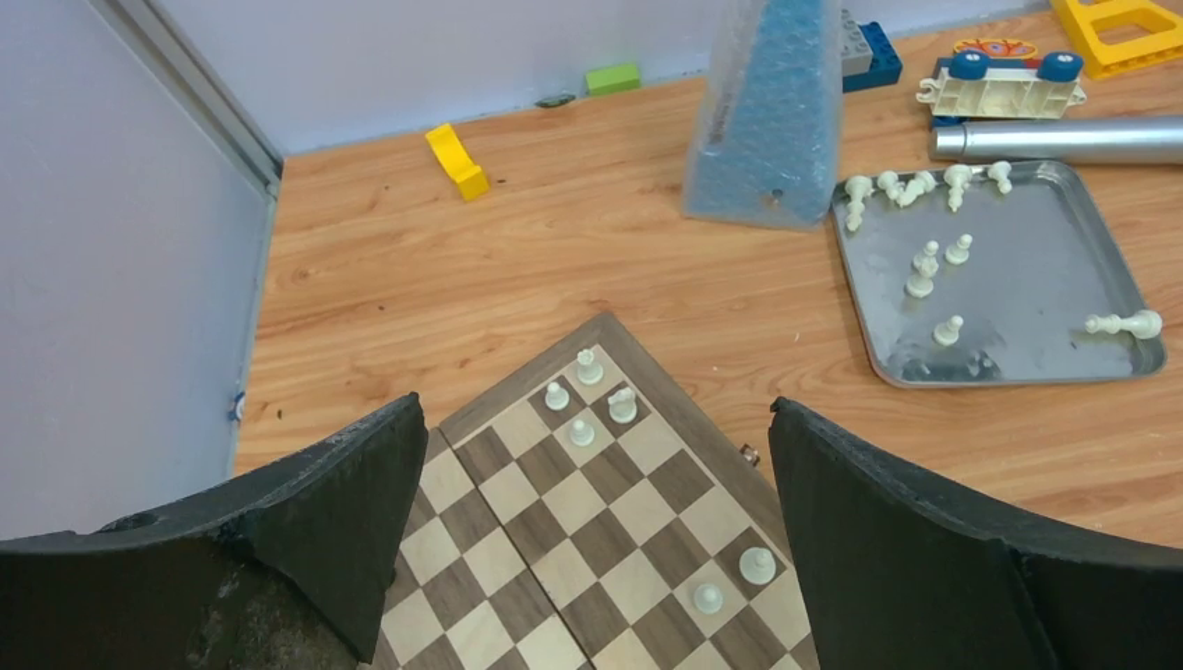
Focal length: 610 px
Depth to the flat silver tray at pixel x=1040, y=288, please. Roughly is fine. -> approximately 43 cm
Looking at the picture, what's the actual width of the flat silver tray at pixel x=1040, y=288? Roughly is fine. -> approximately 19 cm
